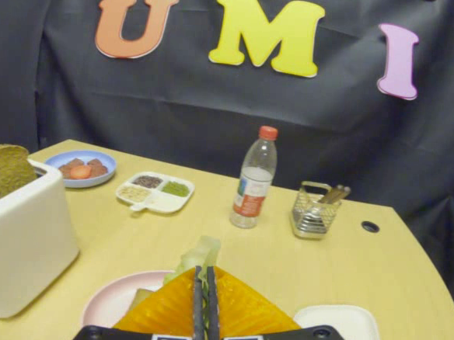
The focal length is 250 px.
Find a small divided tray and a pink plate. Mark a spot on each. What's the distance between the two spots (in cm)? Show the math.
Small divided tray: pixel (140, 192), depth ≈ 53.8 cm
Pink plate: pixel (109, 303), depth ≈ 23.9 cm
Difference across the image ≈ 12.6 cm
Depth difference = 53.8 - 23.9 = 29.9 cm
Total distance = √(difference across the image² + depth difference²) = √(12.6² + 29.9²) = 32.4 cm
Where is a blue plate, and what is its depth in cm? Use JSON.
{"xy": [85, 154], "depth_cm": 66.5}
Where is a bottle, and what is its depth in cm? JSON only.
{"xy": [260, 156], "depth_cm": 44.4}
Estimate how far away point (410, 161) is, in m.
0.702
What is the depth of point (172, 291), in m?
0.109
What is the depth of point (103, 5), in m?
0.714
